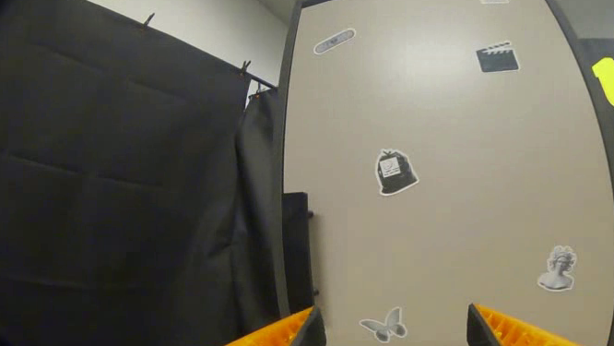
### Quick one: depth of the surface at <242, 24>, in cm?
Roughly 242.4 cm.

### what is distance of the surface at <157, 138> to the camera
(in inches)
Roughly 45.7 in.

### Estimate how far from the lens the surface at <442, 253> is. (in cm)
Roughly 26.6 cm.

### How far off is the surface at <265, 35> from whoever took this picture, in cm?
Roughly 271.0 cm.

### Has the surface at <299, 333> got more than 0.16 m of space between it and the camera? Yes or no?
No.

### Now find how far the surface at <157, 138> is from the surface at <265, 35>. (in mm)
Roughly 2091 mm.

